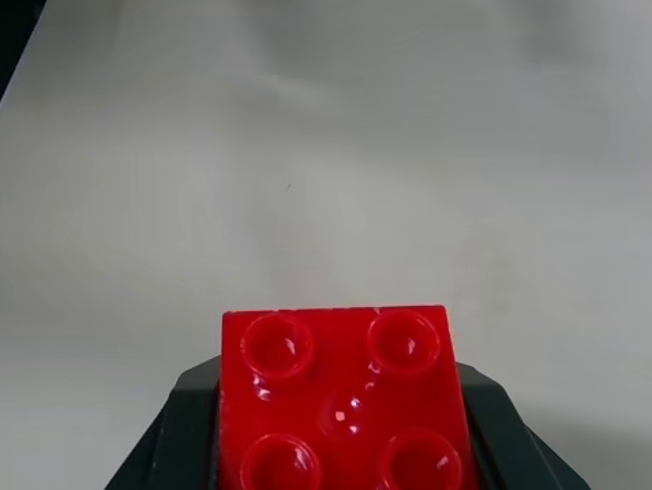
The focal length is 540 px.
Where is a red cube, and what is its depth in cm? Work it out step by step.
Pixel: (349, 427)
Opposite edges: (219, 432), (467, 425)
Size in pixels = sqrt((467 - 219)**2 + (432 - 425)**2) = 248 px
True size ~ 3.2 cm
Distance = focal length * true size / size in pixels = 540 * 3.2 / 248 = 7.0 cm
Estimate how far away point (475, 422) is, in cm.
7.1
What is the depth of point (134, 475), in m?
0.066
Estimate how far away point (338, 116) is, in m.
0.145
